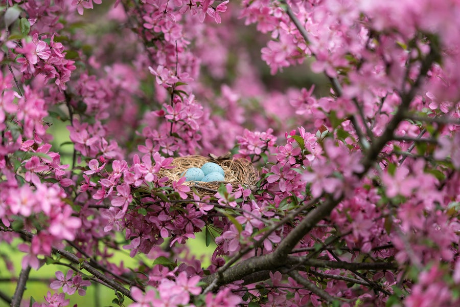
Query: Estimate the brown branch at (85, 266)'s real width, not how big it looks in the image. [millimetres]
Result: 9 millimetres
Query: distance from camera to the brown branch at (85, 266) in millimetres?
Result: 817 millimetres
